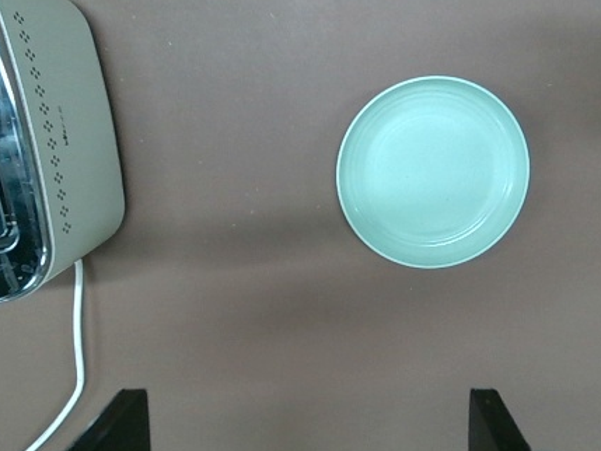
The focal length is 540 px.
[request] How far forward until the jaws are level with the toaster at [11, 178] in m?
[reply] 0.220m.
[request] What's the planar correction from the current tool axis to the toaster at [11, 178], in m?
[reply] 0.224m to the left, 0.055m up.
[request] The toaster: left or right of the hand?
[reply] Left.
